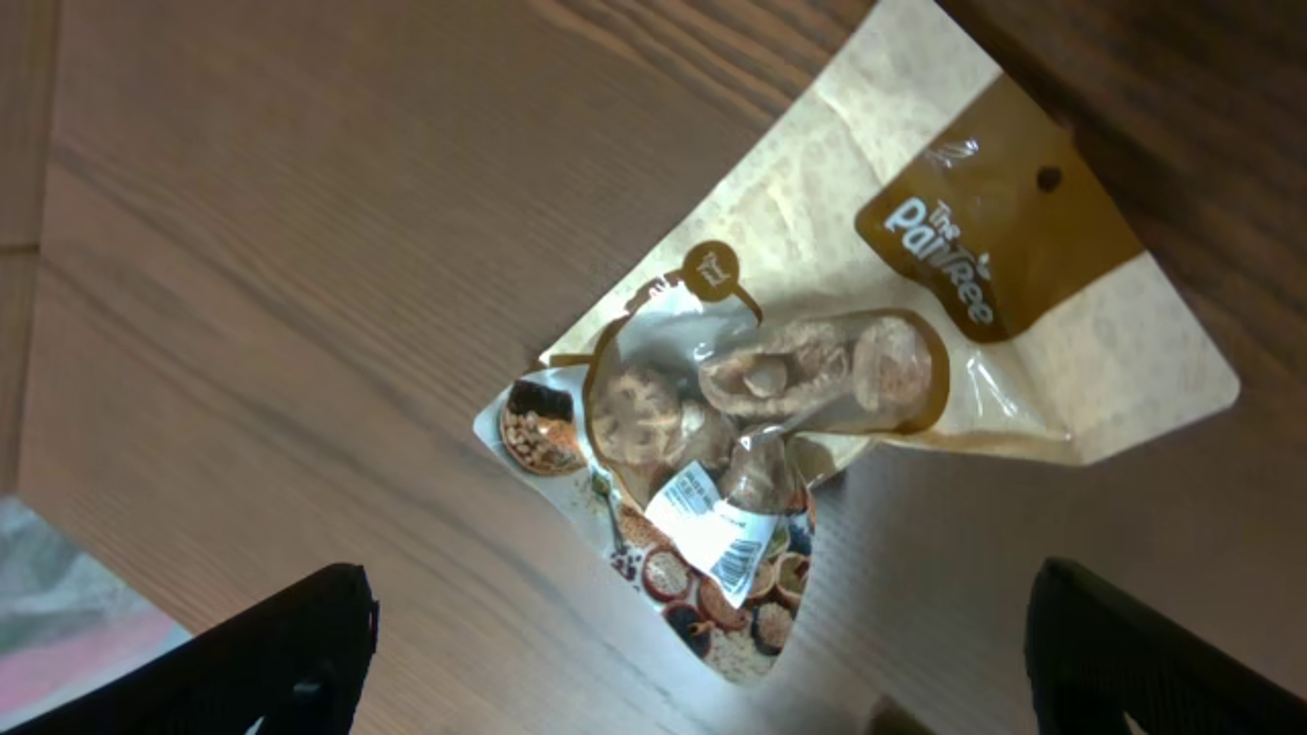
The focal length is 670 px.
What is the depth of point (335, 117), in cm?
29.7
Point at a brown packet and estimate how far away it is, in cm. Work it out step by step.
Location: (913, 211)
Edges: (651, 602), (1088, 169)
Span in the image = sqrt((1088 - 651)^2 + (602 - 169)^2) = 615 px
True span ≈ 20.4 cm
Depth = focal length * true span / span in the image = 670 * 20.4 / 615 = 22.2 cm
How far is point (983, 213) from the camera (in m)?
0.214
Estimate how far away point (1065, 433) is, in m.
0.197
